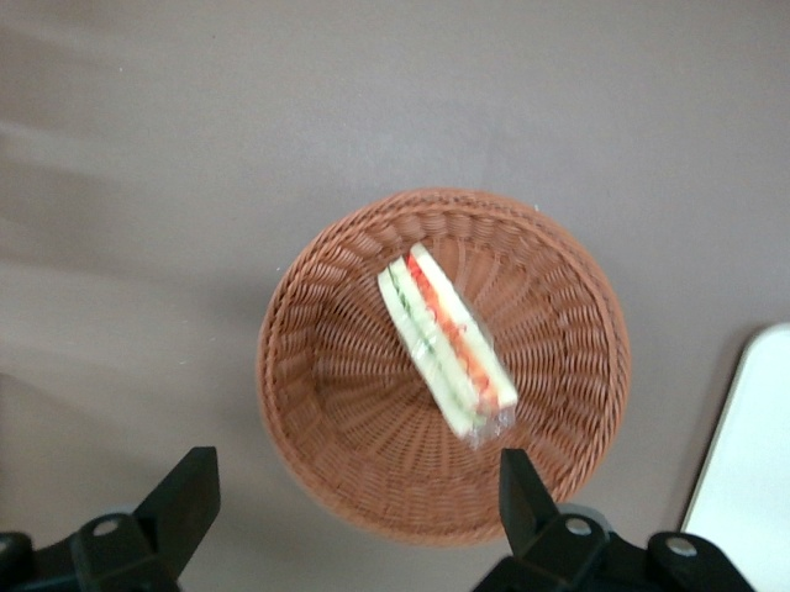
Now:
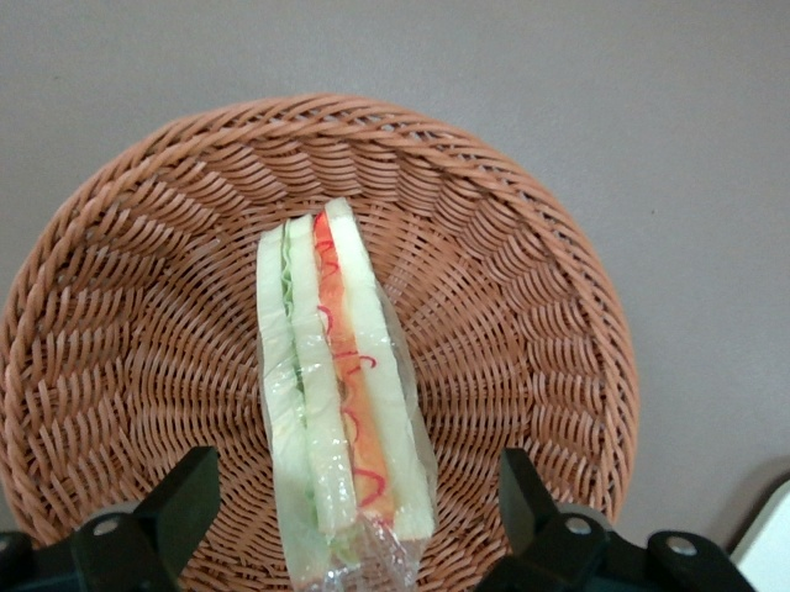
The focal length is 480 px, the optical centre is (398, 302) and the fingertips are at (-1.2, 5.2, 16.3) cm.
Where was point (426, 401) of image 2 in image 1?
[497, 345]
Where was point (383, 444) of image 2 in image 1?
[483, 364]
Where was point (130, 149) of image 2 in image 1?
[303, 251]
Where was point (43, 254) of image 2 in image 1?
[271, 318]
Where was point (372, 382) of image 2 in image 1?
[467, 338]
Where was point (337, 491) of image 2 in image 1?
[467, 389]
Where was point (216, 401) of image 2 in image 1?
[372, 380]
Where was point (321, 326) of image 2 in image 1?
[431, 317]
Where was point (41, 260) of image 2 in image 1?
[271, 322]
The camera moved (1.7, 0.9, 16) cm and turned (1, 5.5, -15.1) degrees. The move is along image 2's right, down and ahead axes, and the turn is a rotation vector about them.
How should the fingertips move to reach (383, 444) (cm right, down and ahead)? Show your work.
Match in image 1: (483, 364)
Lens distortion: small
With the camera's turn undone = (483, 364) rotated by (-1, -5.5, 15.1) degrees = (417, 386)
Shift in y = 386 - 444 = -58 px
Pixels from centre = 386 - 302 = 84 px
Depth = (focal length * move down - pixels from centre * move ahead) / shift = (480 * 0.9 - 84 * 16) / (-58) = (432 - 1344) / (-58) = -912 / (-58) = 15.7 cm
Right of the camera = (x - centre x) * depth / focal length = (383 - 398) * 15.7 / 480 = -0.5 cm
Down from the camera = (y - centre y) * depth / focal length = (444 - 302) * 15.7 / 480 = 4.6 cm
From the fingertips = (right, down, depth) - fingertips = (-0.5, 4.6, 15.7) - (-1.2, 5.2, 16.3) = (0.7, -0.6, -0.6) cm
Would the fingertips close on that exact spot? yes
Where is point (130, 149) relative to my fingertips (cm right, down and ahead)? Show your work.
Match in image 1: (303, 251)
Lens distortion: small
With the camera's turn undone = (303, 251) rotated by (-1, -5.5, 15.1) degrees = (271, 229)
Shift in x = 271 - 130 = 141 px
Pixels from centre = 271 - 398 = -127 px
Depth = (focal length * move right - pixels from centre * move ahead) / shift = (480 * 1.7 - (-127) * 16) / 141 = (816 - (-2032)) / 141 = 2848 / 141 = 20.2 cm
Right of the camera = (x - centre x) * depth / focal length = (130 - 398) * 20.2 / 480 = -11.3 cm
Down from the camera = (y - centre y) * depth / focal length = (149 - 302) * 20.2 / 480 = -6.4 cm
From the fingertips = (right, down, depth) - fingertips = (-11.3, -6.4, 20.2) - (-1.2, 5.2, 16.3) = (-10.1, -11.6, 3.9) cm
Would the fingertips close on that exact spot? no
